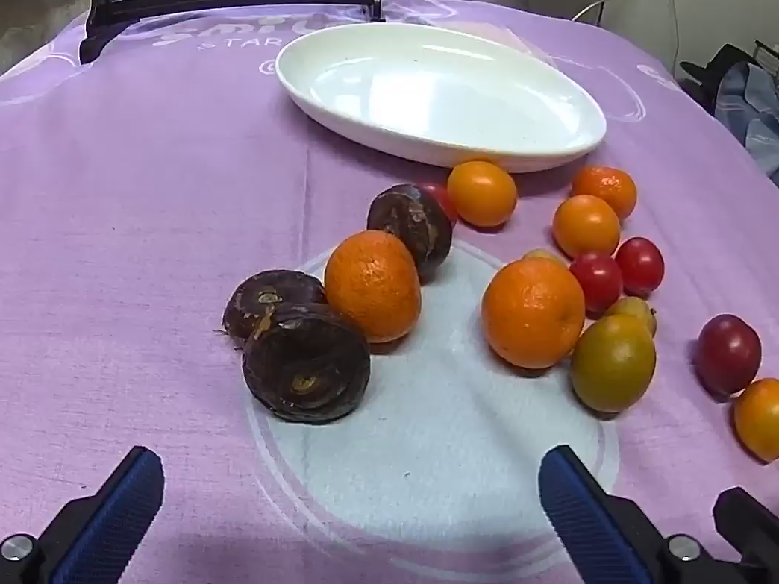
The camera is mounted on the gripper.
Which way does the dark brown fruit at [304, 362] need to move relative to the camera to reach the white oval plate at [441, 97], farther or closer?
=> Farther
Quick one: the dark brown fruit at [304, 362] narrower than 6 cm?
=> Yes
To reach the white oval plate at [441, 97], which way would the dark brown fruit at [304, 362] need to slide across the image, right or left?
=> Right
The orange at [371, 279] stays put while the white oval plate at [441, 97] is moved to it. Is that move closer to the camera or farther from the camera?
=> Closer
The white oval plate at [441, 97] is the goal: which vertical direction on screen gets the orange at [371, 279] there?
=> Up
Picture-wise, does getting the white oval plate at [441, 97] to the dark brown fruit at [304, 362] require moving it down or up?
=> Down
